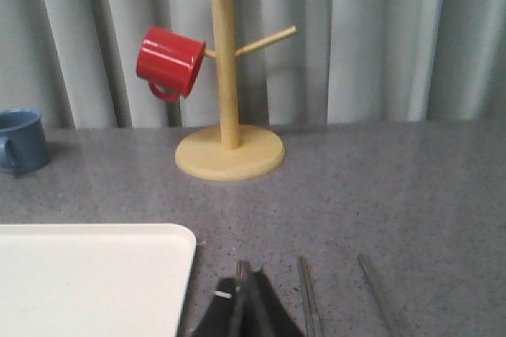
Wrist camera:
Sideways and up-down adjustment to point the claw at the tray located at x=57, y=318? Answer in a sentence.
=> Before approaching the tray located at x=57, y=318, the arm must first move 153 millimeters to the left and 170 millimeters down.
Along the direction of approach, how far does the tray located at x=57, y=318 lie ahead of the tips? Answer in a sentence.
=> In the gripper's forward direction, the gap from the tips to the tray located at x=57, y=318 measures 226 millimeters.
